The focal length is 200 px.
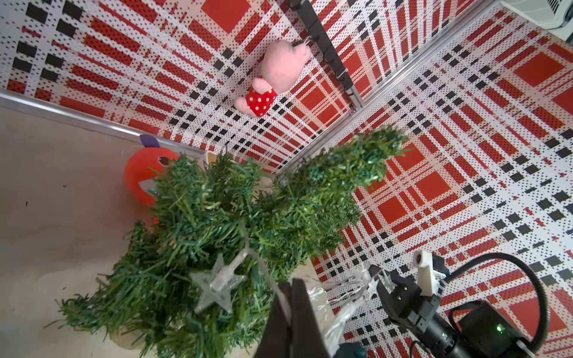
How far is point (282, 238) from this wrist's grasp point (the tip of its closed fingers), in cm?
10.1

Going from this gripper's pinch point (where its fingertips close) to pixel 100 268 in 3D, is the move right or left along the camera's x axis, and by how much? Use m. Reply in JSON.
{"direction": "left", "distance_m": 0.288}

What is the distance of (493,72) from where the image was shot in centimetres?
60.6

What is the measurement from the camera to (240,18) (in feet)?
1.360

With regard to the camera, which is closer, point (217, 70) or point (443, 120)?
point (217, 70)

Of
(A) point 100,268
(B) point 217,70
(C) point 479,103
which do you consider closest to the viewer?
(A) point 100,268

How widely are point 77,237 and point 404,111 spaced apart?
0.902 m

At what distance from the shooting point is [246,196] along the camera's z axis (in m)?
0.179

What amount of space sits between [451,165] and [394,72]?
14.17 inches

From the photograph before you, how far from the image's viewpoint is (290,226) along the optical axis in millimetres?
194

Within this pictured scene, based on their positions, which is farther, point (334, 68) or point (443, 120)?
point (443, 120)

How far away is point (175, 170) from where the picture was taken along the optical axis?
16.7 cm

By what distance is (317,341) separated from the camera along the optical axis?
6.0 centimetres

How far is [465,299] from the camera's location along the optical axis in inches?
22.28

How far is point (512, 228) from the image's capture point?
53.5cm

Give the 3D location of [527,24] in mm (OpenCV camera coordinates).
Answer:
(687, -413, 579)

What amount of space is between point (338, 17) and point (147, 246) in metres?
0.576

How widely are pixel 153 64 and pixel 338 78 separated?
46.7 centimetres

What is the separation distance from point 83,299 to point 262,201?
156mm

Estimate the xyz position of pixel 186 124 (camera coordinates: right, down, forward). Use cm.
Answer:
(-29.8, -14.2, 58.4)

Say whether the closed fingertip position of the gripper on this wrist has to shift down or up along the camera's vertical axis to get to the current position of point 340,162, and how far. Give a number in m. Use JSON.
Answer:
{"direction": "up", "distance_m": 0.060}

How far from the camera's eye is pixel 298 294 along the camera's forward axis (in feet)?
0.269

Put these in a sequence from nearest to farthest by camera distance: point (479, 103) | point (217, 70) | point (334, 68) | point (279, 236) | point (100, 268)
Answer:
point (279, 236) → point (100, 268) → point (217, 70) → point (334, 68) → point (479, 103)

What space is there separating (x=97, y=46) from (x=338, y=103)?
657 millimetres

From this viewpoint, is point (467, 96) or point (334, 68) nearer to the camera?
point (334, 68)

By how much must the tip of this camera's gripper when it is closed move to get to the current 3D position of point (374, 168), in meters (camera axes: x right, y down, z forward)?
(0.061, -0.056, 0.049)

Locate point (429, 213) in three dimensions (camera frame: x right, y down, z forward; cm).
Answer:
(44.4, 10.8, 64.0)
